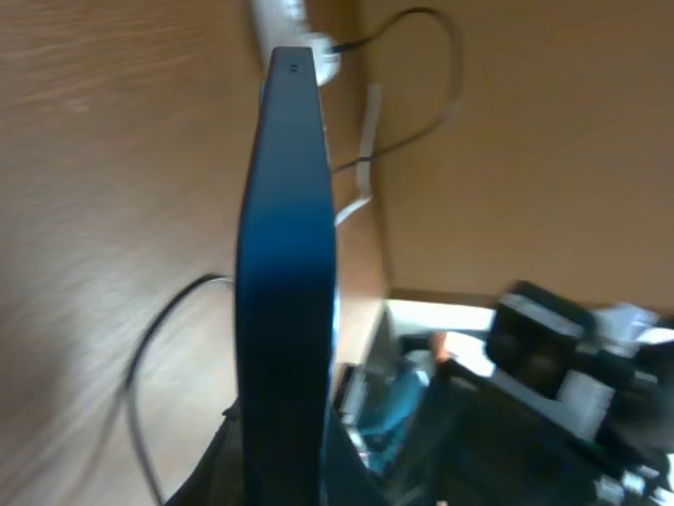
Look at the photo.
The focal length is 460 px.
(1) Determine whether pixel [528, 48] is located at a distance greater than 34 cm from the camera. Return a boolean.
Solution: True
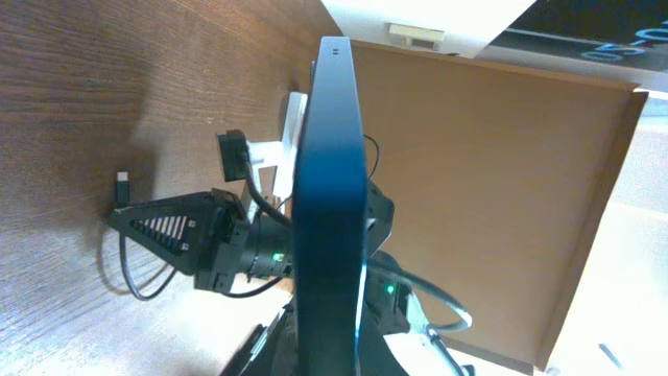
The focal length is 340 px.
(2) Determine whether pixel [428, 71] is located at a distance greater than 150 cm from the camera. Return a boolean.
Solution: False
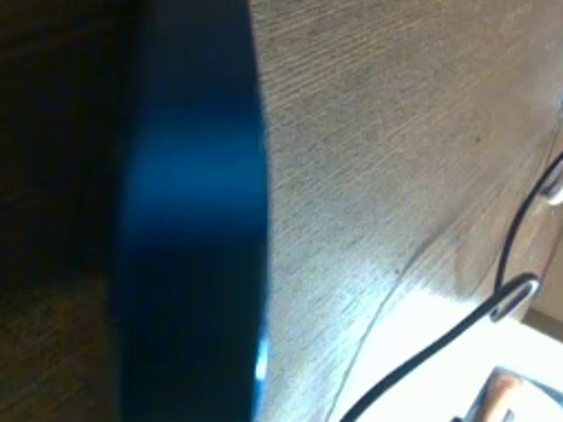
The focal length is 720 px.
(3) Determine whether pixel [493, 184] is located at a distance greater than 20 cm from the camera. Return a boolean.
Solution: True
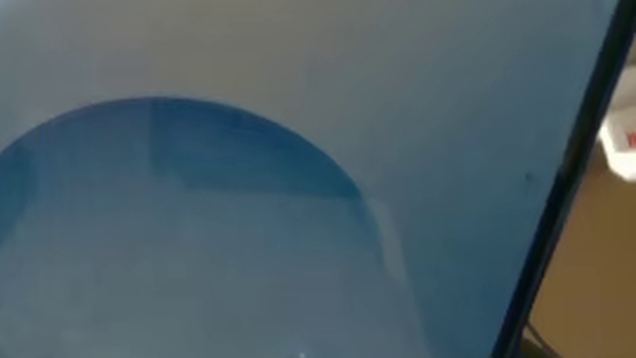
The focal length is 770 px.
(4) Determine whether pixel [385, 199] is located at a distance greater than 4.5 cm from the camera. Return a boolean.
Solution: True
